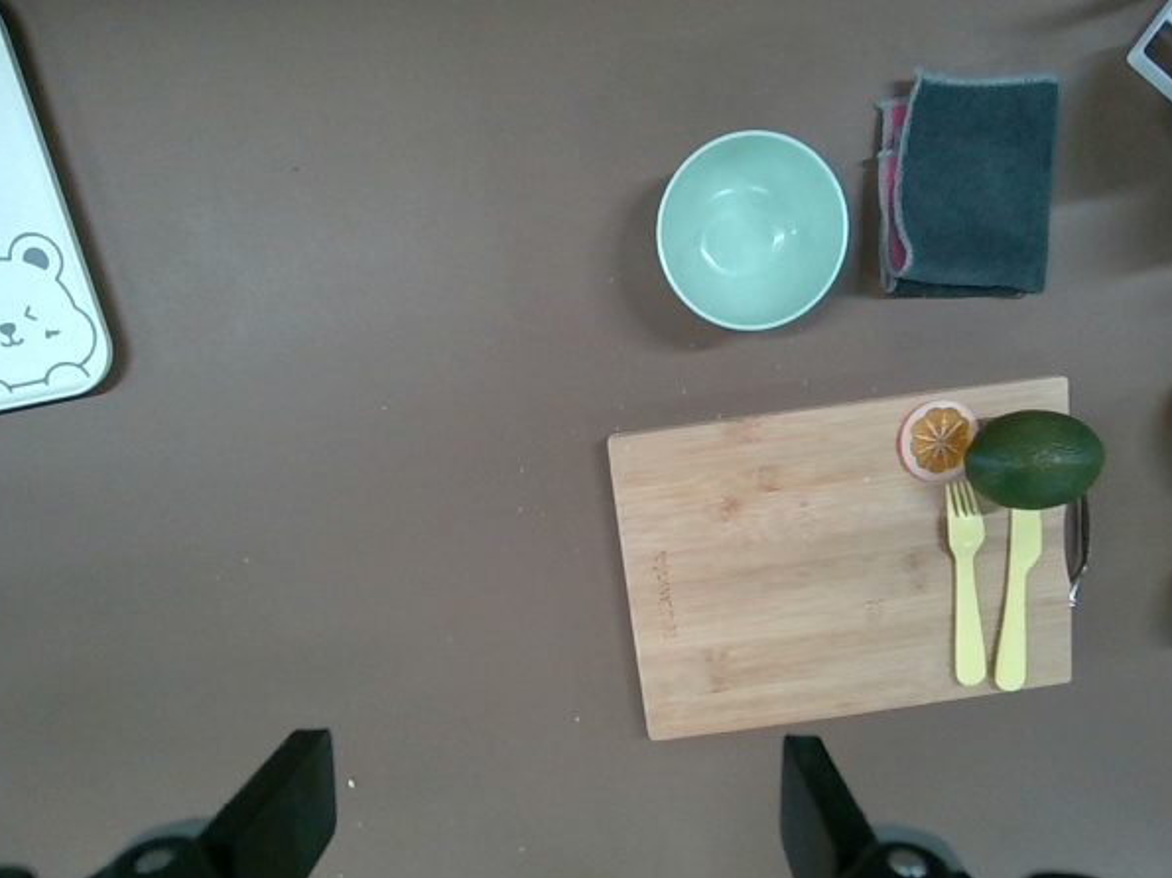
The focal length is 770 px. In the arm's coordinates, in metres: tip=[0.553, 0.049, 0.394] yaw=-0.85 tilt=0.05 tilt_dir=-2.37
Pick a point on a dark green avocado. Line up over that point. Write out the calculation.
Dark green avocado: pixel (1033, 457)
Where the gripper would land: (593, 465)
Error right in the picture ≈ 0.283 m
Error up in the picture ≈ 0.012 m
Picture right, in the arm's axes = (cos(yaw), sin(yaw)) = (cos(-0.85), sin(-0.85)) = (0.660, -0.751)
Picture up, in the arm's axes = (-sin(yaw), cos(yaw)) = (0.751, 0.660)
Move = error right * picture right + error up * picture up = 0.283 * (0.660, -0.751) + 0.012 * (0.751, 0.660) = (0.196, -0.205) m
Goal = tip + move = (0.553, 0.049) + (0.196, -0.205) = (0.749, -0.156) m
Distance to move = sqrt(0.196^2 + (-0.205)^2) = 0.284 m
Lined up already (within 0.02 m)? 0.284 >= 0.02, so no
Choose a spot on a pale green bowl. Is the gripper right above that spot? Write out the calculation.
Pale green bowl: pixel (753, 231)
Where the gripper would land: (593, 465)
Error right in the picture ≈ 0.111 m
Error up in the picture ≈ 0.161 m
Picture right, in the arm's axes = (cos(yaw), sin(yaw)) = (cos(-0.85), sin(-0.85)) = (0.660, -0.751)
Picture up, in the arm's axes = (-sin(yaw), cos(yaw)) = (0.751, 0.660)
Move = error right * picture right + error up * picture up = 0.111 * (0.660, -0.751) + 0.161 * (0.751, 0.660) = (0.194, 0.023) m
Goal = tip + move = (0.553, 0.049) + (0.194, 0.023) = (0.747, 0.072) m
Distance to move = sqrt(0.194^2 + 0.023^2) = 0.195 m
Lined up (within 0.02 m)? 0.195 >= 0.02, so no
